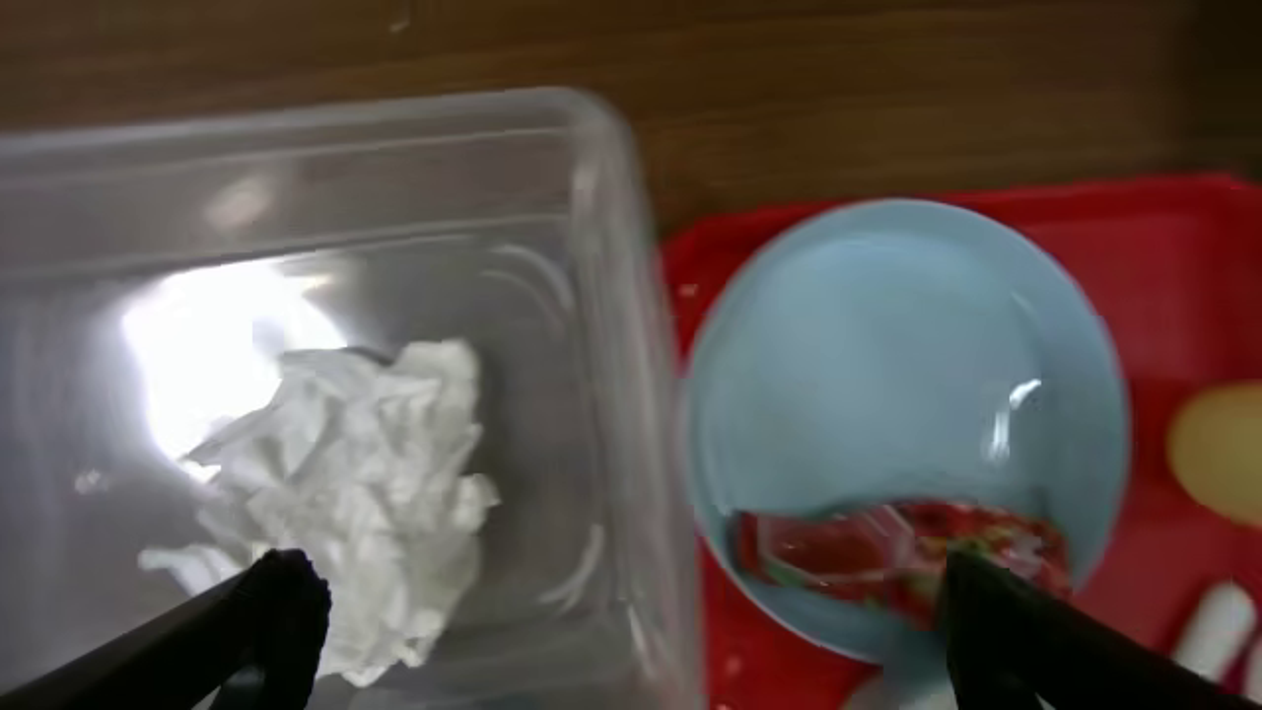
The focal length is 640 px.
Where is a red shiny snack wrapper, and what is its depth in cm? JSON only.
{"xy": [864, 555], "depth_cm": 25.1}
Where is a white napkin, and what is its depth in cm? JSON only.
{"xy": [340, 484], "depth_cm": 21.6}
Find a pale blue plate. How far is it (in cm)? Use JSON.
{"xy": [904, 373], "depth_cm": 27.1}
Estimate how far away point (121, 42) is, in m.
0.258
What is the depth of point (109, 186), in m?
0.252
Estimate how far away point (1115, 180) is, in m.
0.288
